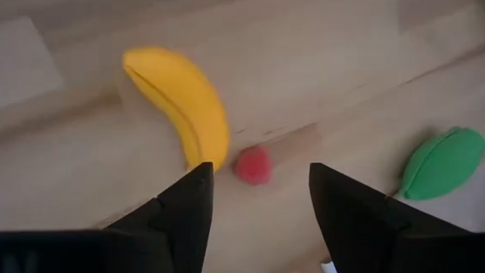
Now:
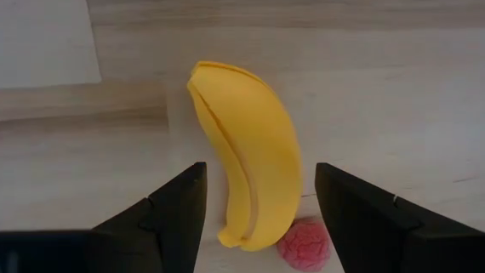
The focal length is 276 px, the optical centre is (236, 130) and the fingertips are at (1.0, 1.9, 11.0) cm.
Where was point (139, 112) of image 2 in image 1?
[99, 101]
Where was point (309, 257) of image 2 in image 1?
[257, 172]
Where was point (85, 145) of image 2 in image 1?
[68, 135]
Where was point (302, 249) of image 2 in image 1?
[251, 169]
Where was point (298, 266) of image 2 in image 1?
[251, 181]
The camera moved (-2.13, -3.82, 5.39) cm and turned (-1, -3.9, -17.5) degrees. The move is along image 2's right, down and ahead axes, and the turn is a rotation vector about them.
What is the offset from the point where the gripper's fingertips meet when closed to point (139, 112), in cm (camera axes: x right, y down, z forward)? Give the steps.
In image 1: (99, 101)
Lens distortion: small
Corrected for the turn = (99, 101) rotated by (1, 3.9, 17.5) degrees = (136, 61)
Parallax in y = 61 - 112 = -51 px
Pixels from centre = 61 - 130 = -69 px
Depth = (focal length · move down - pixels from centre · move ahead) / parallax = (276 · (-3.82) - (-69) · 5.39) / (-51) = (-1054.32 - (-371.91)) / (-51) = -682.41 / (-51) = 13.4 cm
Right of the camera = (x - centre x) · depth / focal length = (139 - 236) · 13.4 / 276 = -4.7 cm
Down from the camera = (y - centre y) · depth / focal length = (112 - 130) · 13.4 / 276 = -0.9 cm
Offset = (right, down, depth) - fingertips = (-4.7, -0.9, 13.4) - (1.0, 1.9, 11.0) = (-5.7, -2.8, 2.4) cm
Would the fingertips close on that exact spot? no
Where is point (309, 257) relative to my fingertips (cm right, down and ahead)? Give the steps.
In image 1: (257, 172)
Lens distortion: small
Corrected for the turn = (257, 172) rotated by (1, 3.9, 17.5) degrees = (263, 175)
Parallax in y = 175 - 257 = -82 px
Pixels from centre = 175 - 130 = 45 px
Depth = (focal length · move down - pixels from centre · move ahead) / parallax = (276 · (-3.82) - 45 · 5.39) / (-82) = (-1054.32 - 242.55) / (-82) = -1296.87 / (-82) = 15.8 cm
Right of the camera = (x - centre x) · depth / focal length = (309 - 236) · 15.8 / 276 = 4.2 cm
Down from the camera = (y - centre y) · depth / focal length = (257 - 130) · 15.8 / 276 = 7.3 cm
Offset = (right, down, depth) - fingertips = (4.2, 7.3, 15.8) - (1.0, 1.9, 11.0) = (3.2, 5.4, 4.8) cm
Would the fingertips close on that exact spot? no
